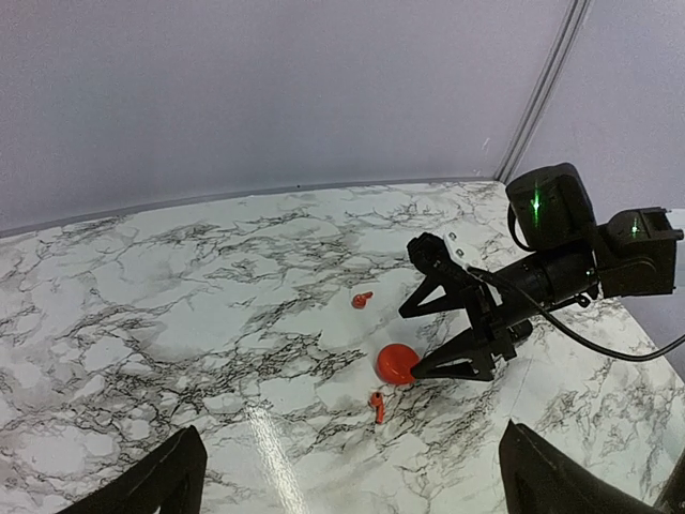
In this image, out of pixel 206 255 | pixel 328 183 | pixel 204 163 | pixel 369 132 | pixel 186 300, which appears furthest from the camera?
pixel 328 183

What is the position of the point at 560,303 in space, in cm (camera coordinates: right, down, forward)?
(20.4, 3.8, 30.8)

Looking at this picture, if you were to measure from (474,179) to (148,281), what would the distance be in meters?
0.71

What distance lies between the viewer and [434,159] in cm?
73.3

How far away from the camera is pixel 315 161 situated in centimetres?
61.4

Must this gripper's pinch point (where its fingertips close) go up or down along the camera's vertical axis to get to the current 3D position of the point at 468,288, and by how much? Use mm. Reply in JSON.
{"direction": "up", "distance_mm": 31}

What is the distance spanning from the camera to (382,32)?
1.603 ft

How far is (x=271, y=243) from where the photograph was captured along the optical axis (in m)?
0.50

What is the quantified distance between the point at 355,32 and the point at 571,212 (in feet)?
1.35

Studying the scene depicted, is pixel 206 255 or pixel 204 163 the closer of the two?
pixel 206 255

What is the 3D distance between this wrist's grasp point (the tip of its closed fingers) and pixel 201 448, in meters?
0.04

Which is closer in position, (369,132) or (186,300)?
(186,300)

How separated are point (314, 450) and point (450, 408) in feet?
0.52

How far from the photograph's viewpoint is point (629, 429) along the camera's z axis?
1.227 ft

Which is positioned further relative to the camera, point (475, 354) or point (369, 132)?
point (369, 132)

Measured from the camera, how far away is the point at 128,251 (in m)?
0.43

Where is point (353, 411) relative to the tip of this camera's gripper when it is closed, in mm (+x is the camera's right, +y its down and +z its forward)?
(4, 96, 254)

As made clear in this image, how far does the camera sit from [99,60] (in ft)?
1.12

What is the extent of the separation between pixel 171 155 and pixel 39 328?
312 millimetres

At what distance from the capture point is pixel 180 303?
1.290 ft

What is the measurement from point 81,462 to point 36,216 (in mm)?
409

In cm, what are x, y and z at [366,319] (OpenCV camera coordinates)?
(2.1, 6.7, 43.7)

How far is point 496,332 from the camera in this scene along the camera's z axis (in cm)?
29.6

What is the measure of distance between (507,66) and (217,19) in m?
0.57

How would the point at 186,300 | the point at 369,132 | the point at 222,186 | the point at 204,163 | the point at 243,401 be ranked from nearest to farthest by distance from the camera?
the point at 243,401 → the point at 186,300 → the point at 204,163 → the point at 222,186 → the point at 369,132

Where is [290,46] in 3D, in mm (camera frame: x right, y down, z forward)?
(-84, -313, 452)

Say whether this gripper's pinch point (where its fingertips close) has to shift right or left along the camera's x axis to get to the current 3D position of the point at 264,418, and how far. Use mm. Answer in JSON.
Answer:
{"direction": "left", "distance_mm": 82}
